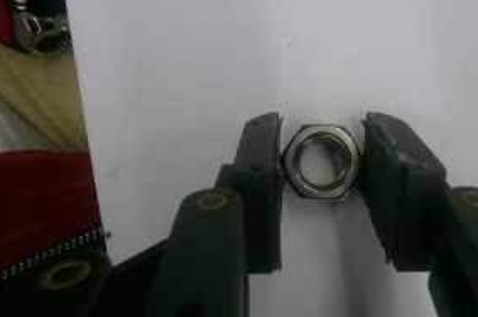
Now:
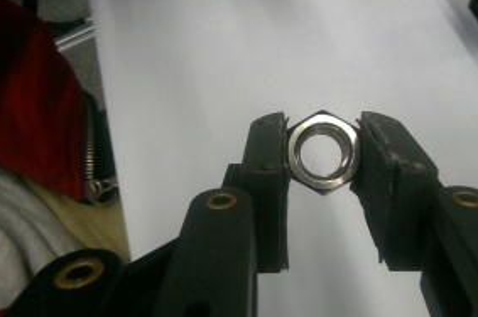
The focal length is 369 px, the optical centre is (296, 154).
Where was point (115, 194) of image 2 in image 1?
[64, 44]
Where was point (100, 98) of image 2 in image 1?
out of view
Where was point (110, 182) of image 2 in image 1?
[56, 24]
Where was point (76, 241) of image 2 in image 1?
[5, 104]
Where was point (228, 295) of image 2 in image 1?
on the gripper
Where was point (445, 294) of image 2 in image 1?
on the gripper
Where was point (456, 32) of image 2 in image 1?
out of view
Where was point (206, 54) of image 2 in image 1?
out of view
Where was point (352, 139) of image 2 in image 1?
moved
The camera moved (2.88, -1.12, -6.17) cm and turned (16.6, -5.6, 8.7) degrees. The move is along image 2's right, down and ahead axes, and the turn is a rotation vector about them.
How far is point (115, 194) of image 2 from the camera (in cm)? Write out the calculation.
Same point in image 1: (64, 44)
Lens distortion: small
Corrected for the turn = (64, 44) rotated by (-16.6, 5.6, -8.7) degrees = (112, 187)
Disparity in y = 187 − 194 = -7 px, too small to triangulate
Depth by eye ≈ 24.0 cm
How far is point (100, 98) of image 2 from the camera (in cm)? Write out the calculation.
Same point in image 1: out of view, so can't triangulate
Depth by eye ≈ 24.5 cm
